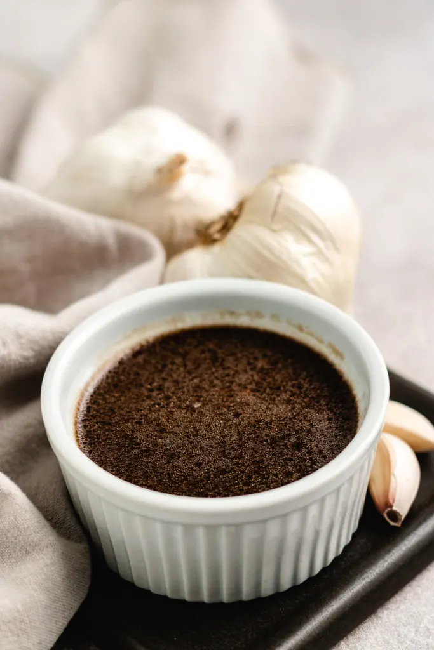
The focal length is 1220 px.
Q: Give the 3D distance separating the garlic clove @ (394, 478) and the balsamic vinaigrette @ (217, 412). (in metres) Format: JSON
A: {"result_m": 0.051}
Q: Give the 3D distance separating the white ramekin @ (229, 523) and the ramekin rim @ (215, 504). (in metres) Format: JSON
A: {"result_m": 0.006}
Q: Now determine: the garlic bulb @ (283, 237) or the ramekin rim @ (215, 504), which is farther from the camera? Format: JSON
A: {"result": "garlic bulb"}
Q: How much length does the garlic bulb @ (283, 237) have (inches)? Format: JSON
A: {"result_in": 2.4}
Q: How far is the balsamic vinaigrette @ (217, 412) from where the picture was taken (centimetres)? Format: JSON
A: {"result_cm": 32.7}
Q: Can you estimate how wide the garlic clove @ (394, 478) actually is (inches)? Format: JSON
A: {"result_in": 0.5}
